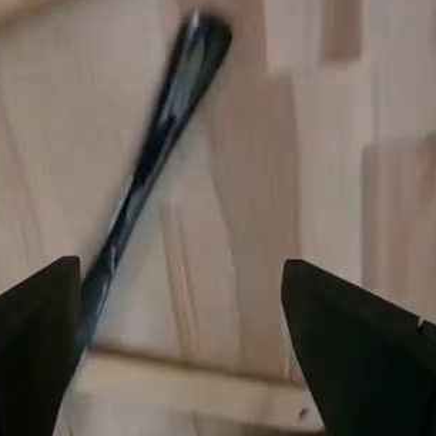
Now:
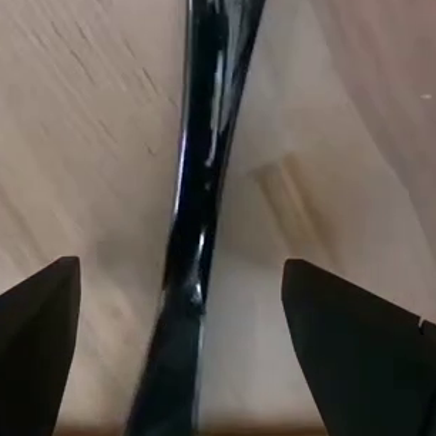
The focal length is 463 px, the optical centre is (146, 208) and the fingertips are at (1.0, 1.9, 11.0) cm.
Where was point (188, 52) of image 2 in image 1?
[147, 143]
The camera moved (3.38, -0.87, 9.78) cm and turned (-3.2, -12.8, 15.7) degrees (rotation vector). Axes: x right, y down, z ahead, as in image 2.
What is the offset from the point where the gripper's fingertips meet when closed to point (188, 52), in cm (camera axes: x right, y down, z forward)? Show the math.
Match in image 1: (147, 143)
Lens distortion: small
Without the rotation = (147, 143) rotated by (3.2, 12.8, -15.7) degrees = (229, 103)
Parallax in y = 103 - 52 = 51 px
Pixels from centre = 103 - 208 = -105 px
Depth = (focal length · move down - pixels from centre · move ahead) / parallax = (463 · (-0.87) - (-105) · 9.78) / 51 = (-402.81 - (-1026.9)) / 51 = 624.09 / 51 = 12.2 cm
Right of the camera = (x - centre x) · depth / focal length = (188 - 146) · 12.2 / 463 = 1.1 cm
Down from the camera = (y - centre y) · depth / focal length = (52 - 208) · 12.2 / 463 = -4.1 cm
From the fingertips = (right, down, depth) - fingertips = (1.1, -4.1, 12.2) - (1.0, 1.9, 11.0) = (0.1, -6.0, 1.2) cm
Is that point where the fingertips would close? no
